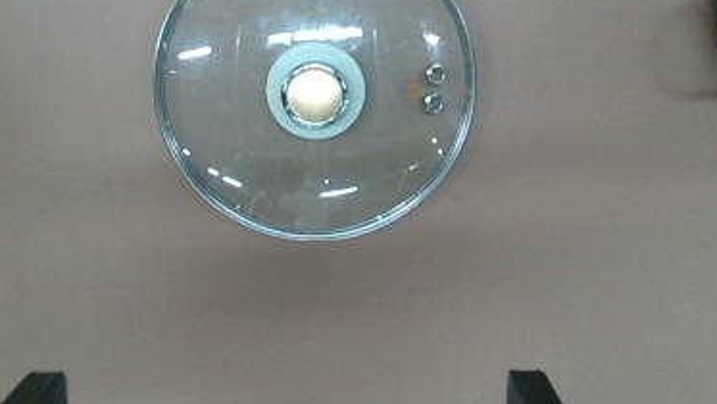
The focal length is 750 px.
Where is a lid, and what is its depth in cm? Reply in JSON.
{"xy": [316, 68], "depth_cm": 52.7}
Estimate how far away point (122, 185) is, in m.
0.573
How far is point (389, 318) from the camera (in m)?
0.591
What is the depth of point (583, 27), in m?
0.557
